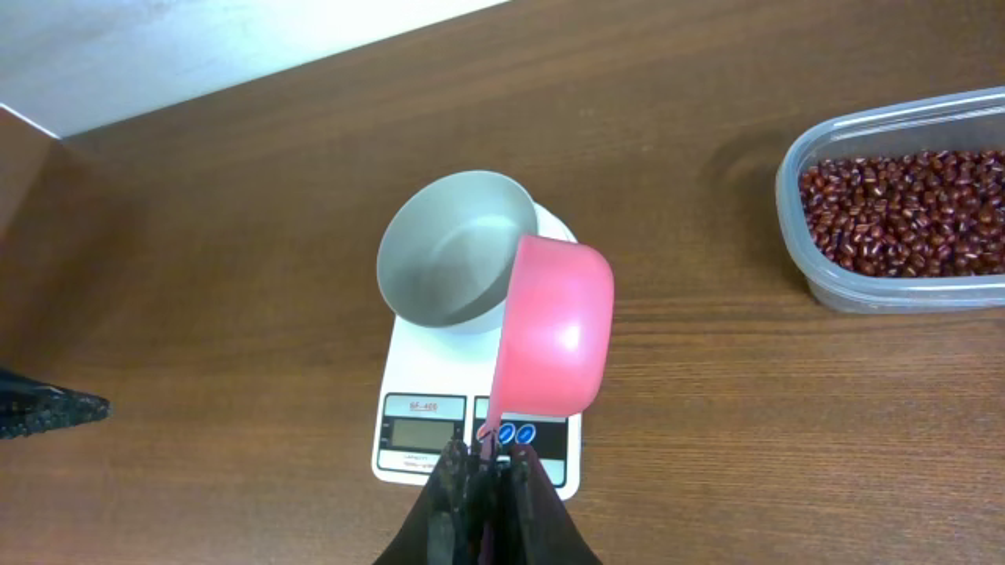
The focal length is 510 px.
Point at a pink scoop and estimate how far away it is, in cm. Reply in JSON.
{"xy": [559, 298], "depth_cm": 10.8}
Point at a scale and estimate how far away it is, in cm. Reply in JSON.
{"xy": [442, 360], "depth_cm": 38.1}
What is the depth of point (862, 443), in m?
0.290
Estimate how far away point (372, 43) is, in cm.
64.8
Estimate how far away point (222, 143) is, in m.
0.674
